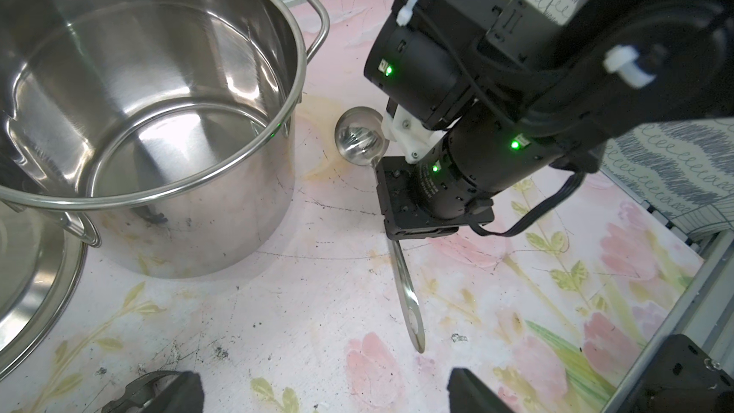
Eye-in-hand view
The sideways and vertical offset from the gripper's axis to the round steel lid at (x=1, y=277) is 32.4 centimeters left and 8.7 centimeters down.
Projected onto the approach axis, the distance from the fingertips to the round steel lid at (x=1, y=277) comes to 17.2 centimeters.
